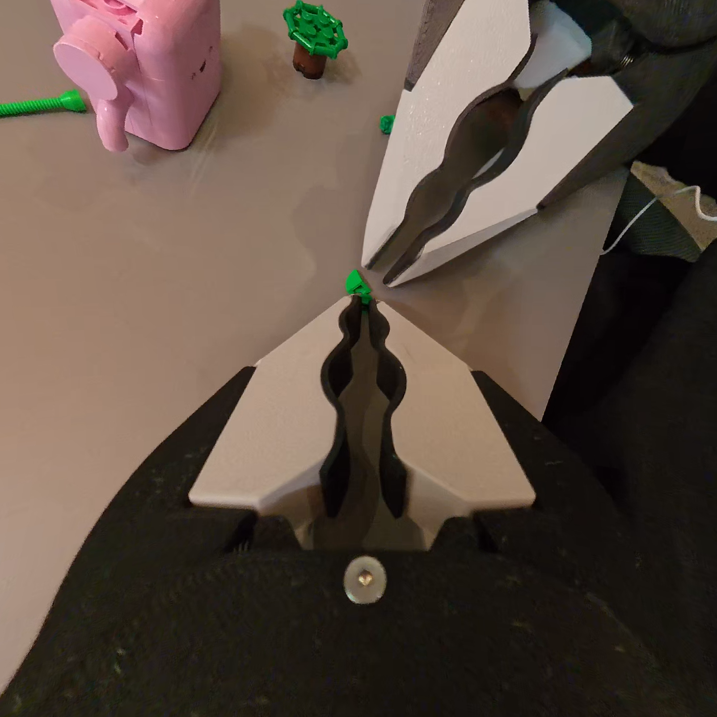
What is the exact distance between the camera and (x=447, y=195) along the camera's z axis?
18.9cm

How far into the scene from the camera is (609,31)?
10.1 cm

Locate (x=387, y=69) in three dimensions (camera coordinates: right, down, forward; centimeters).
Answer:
(1.7, -16.6, 19.3)

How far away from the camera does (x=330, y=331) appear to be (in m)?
0.11

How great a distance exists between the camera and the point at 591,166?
0.12 meters

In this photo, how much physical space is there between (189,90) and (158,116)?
0.01m

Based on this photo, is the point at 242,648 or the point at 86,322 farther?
the point at 86,322

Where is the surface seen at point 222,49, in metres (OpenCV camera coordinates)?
(-0.063, -0.145, 0.160)

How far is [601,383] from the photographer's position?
0.602ft

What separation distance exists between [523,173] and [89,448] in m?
0.17

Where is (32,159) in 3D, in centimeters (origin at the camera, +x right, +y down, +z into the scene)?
(-11.5, -7.2, 12.7)

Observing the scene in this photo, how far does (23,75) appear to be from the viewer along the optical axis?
130mm

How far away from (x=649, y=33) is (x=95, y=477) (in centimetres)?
21.5

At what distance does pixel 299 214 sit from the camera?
158mm

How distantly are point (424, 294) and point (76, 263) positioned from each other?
0.452 ft

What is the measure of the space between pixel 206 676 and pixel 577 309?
8.94 inches

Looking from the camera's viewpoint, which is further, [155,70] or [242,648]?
[155,70]

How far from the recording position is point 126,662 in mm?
47

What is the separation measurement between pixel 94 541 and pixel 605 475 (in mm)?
178

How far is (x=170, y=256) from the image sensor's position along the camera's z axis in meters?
0.14
